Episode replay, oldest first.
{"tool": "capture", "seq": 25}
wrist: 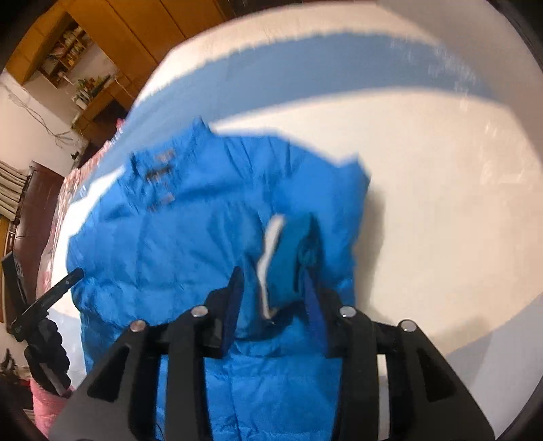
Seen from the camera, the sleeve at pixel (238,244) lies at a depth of 19.1cm.
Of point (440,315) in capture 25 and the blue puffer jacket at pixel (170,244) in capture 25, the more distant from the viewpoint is the blue puffer jacket at pixel (170,244) in capture 25.
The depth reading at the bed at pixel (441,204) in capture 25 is 16.1cm.
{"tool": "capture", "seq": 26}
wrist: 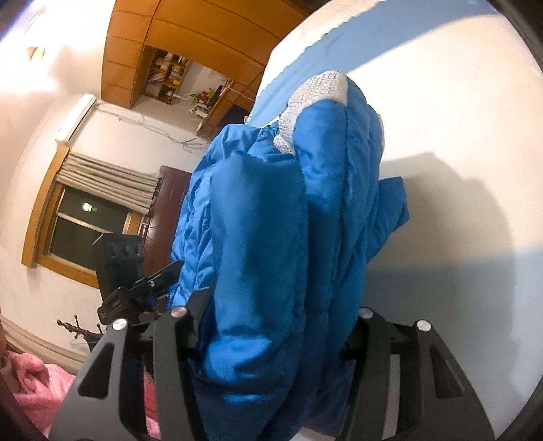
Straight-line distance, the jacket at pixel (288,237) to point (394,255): 15.1cm.
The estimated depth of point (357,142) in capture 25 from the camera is 21.0cm.
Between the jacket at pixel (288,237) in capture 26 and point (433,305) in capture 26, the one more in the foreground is the jacket at pixel (288,237) in capture 26.
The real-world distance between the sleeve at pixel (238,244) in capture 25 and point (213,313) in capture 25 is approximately 11.5cm.
